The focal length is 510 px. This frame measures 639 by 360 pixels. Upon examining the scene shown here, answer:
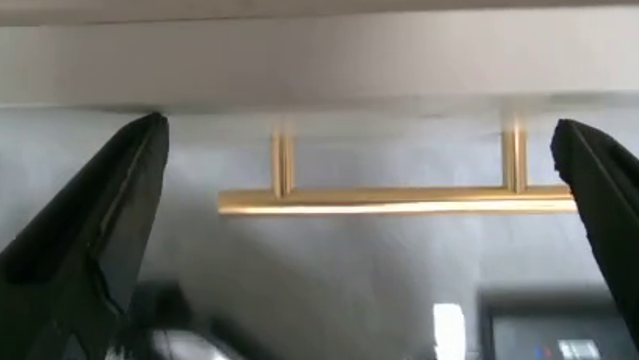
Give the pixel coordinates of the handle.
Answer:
(400, 198)

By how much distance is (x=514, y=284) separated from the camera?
0.680 meters

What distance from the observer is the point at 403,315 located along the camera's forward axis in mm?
704

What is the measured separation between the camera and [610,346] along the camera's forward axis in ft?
2.170

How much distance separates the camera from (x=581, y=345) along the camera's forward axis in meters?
0.666

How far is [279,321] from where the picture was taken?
2.279 ft

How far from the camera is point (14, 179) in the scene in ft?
2.314

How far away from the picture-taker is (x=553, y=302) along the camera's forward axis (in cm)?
67.0

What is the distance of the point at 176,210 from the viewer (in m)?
0.687
